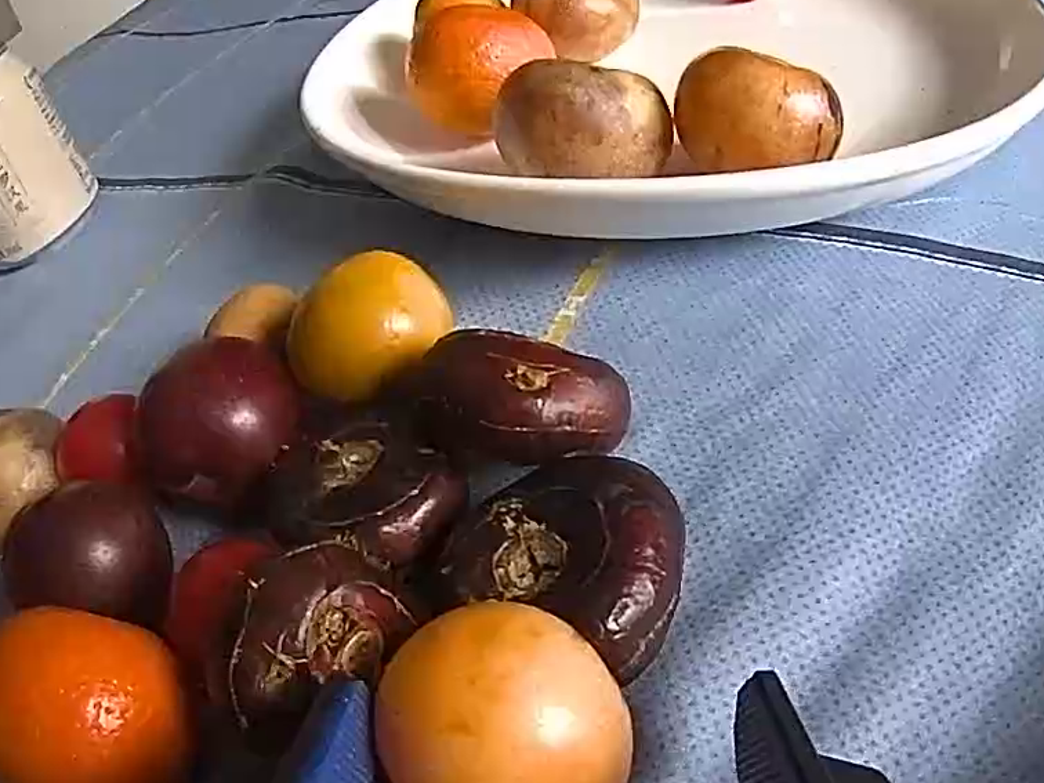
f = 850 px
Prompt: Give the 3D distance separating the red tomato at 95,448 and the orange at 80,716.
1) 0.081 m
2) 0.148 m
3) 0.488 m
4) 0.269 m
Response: 1) 0.081 m

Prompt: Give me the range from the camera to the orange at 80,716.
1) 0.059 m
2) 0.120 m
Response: 2) 0.120 m

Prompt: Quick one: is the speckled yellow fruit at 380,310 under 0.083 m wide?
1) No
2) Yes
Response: 2) Yes

